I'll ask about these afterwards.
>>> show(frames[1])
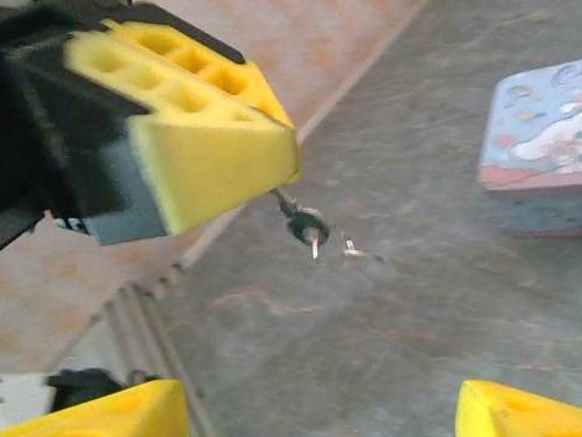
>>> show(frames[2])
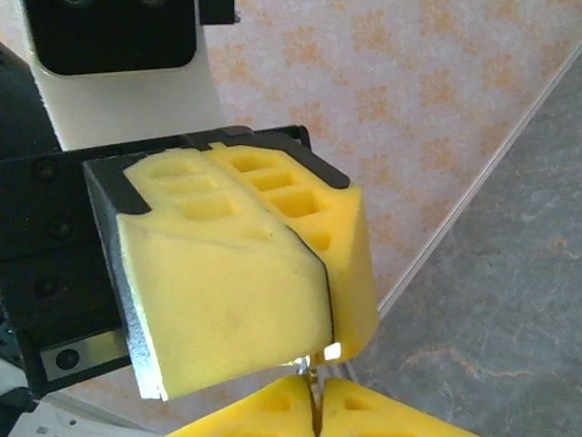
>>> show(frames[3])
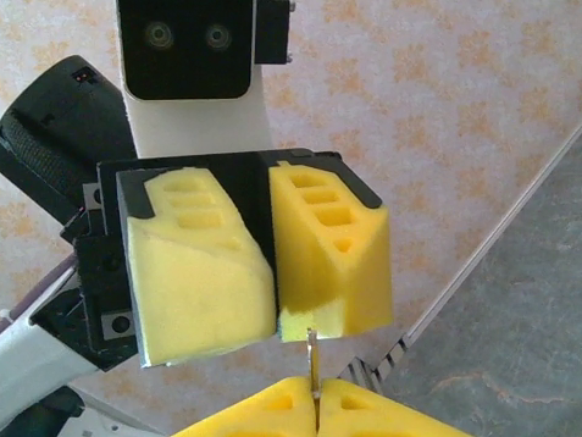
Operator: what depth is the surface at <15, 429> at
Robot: 39.8 centimeters
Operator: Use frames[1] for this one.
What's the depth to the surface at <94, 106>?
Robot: 11.6 centimeters
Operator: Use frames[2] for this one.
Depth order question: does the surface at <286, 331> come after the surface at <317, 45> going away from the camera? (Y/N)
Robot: N
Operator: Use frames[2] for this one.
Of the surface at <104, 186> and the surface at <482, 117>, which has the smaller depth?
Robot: the surface at <104, 186>
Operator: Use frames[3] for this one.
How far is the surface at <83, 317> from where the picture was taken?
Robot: 27.8 centimeters
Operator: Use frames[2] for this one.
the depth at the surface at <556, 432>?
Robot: 34.5 centimeters
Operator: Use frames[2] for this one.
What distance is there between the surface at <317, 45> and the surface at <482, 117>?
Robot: 26.2 centimeters
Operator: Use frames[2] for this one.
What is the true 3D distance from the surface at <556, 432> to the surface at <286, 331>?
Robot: 36.7 centimeters
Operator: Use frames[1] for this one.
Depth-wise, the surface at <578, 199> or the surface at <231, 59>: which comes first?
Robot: the surface at <231, 59>
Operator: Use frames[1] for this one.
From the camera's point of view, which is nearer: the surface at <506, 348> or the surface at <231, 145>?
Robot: the surface at <231, 145>
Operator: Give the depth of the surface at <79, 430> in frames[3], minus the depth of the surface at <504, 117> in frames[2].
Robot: -25.7 centimeters
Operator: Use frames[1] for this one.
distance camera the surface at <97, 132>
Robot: 12.1 centimeters
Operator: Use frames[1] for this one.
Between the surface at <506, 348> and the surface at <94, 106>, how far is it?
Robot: 35.0 centimeters
